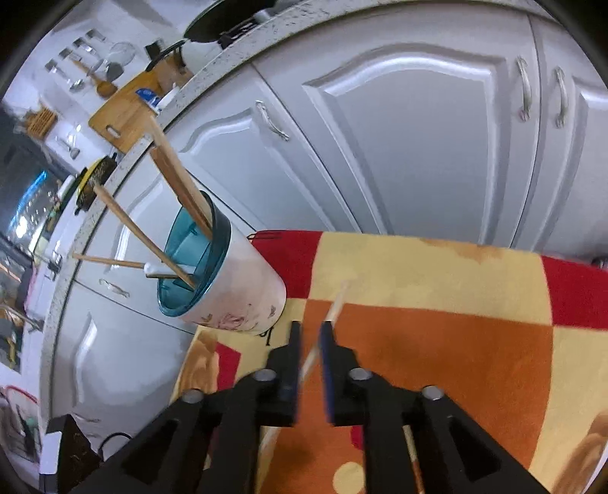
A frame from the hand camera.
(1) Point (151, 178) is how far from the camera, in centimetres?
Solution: approximately 54.9 centimetres
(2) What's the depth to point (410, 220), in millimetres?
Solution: approximately 541 millimetres
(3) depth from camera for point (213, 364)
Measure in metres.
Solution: approximately 0.292 metres
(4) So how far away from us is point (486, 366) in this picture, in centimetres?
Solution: approximately 14.1 centimetres
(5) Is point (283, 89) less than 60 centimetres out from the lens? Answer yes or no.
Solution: yes
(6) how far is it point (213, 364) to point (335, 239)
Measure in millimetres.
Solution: approximately 238 millimetres
